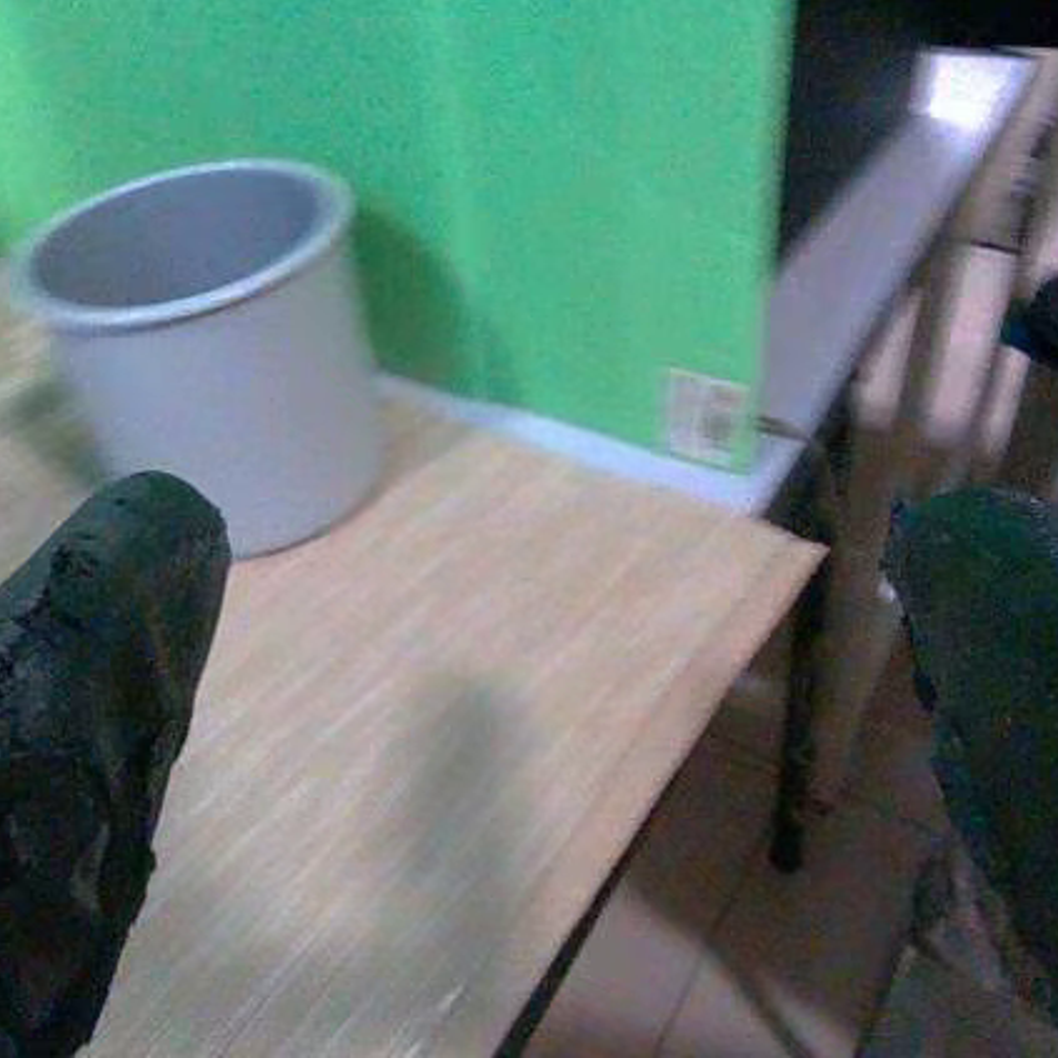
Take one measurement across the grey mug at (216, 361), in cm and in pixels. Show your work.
Real size ≈ 7.3 cm
Edge pixels: (68, 382), (368, 341)
Size in pixels = √((368 − 68)² + (382 − 341)²) = 303 px
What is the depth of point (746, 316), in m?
0.23
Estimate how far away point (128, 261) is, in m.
0.27
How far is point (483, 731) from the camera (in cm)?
20.8
